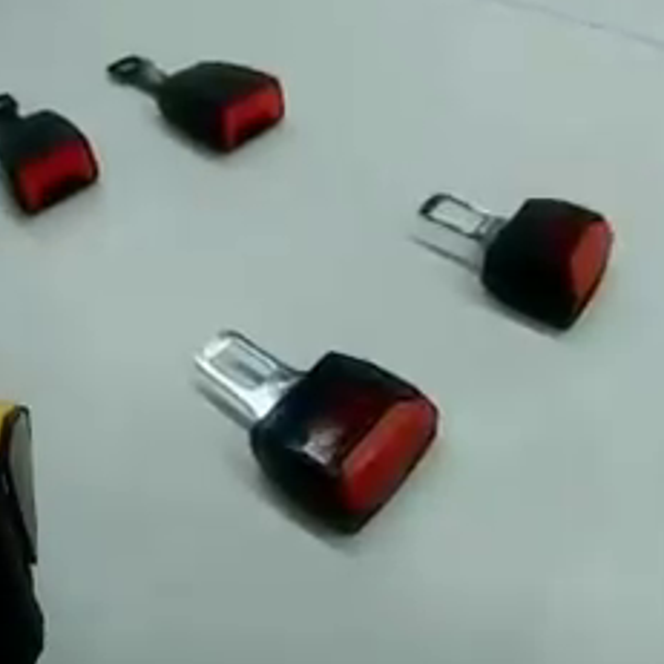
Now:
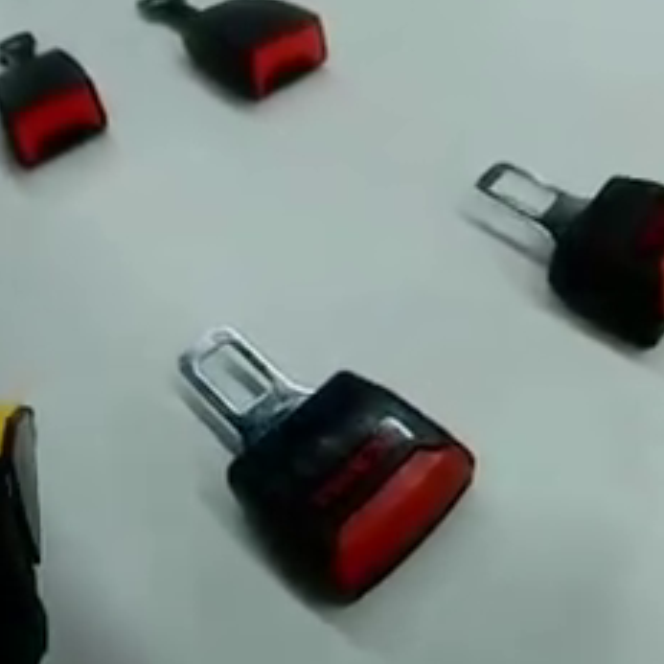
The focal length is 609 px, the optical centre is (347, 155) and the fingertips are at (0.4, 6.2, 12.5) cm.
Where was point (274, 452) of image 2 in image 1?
[283, 418]
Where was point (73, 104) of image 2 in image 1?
[69, 158]
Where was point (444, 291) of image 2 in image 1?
[399, 294]
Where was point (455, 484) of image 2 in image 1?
[427, 429]
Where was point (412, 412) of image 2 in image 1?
[391, 378]
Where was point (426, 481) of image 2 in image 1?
[406, 428]
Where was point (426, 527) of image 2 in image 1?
[410, 463]
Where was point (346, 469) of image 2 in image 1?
[342, 425]
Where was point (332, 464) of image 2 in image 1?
[330, 422]
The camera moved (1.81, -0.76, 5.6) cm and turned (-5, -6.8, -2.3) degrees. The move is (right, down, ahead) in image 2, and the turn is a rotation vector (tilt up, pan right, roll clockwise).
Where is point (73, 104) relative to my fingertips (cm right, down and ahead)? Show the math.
Match in image 1: (69, 158)
Lens distortion: significant, but it mostly cancels in the depth
Corrected for the turn = (69, 158) rotated by (5, 6.8, 2.3) degrees = (152, 96)
Parallax in x = 152 - 73 = 79 px
Pixels from centre = 152 - 347 = -195 px
Depth = (focal length × move right - pixels from centre × move ahead) / parallax = (609 × 1.81 - (-195) × 5.6) / 79 = (1102.29 - (-1092)) / 79 = 2194.29 / 79 = 27.8 cm
Right of the camera ≈ -13.4 cm
Down from the camera ≈ -2.5 cm
Offset = (right, down, depth) - fingertips = (-13.4, -2.5, 27.8) - (0.4, 6.2, 12.5) = (-13.8, -8.7, 15.3) cm
Would the fingertips close on that exact spot? no
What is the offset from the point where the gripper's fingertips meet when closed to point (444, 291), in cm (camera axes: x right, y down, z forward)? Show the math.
Match in image 1: (399, 294)
Lens distortion: small
Corrected for the turn = (399, 294) rotated by (5, 6.8, 2.3) degrees = (467, 244)
Parallax in y = 244 - 291 = -47 px
Pixels from centre = 244 - 155 = 89 px
Depth = (focal length × move down - pixels from centre × move ahead) / parallax = (609 × (-0.76) - 89 × 5.6) / (-47) = (-462.84 - 498.4) / (-47) = -961.24 / (-47) = 20.5 cm
Right of the camera ≈ 3.3 cm
Down from the camera ≈ 4.7 cm
Offset = (right, down, depth) - fingertips = (3.3, 4.7, 20.5) - (0.4, 6.2, 12.5) = (2.9, -1.5, 8.0) cm
Would the fingertips close on that exact spot? no
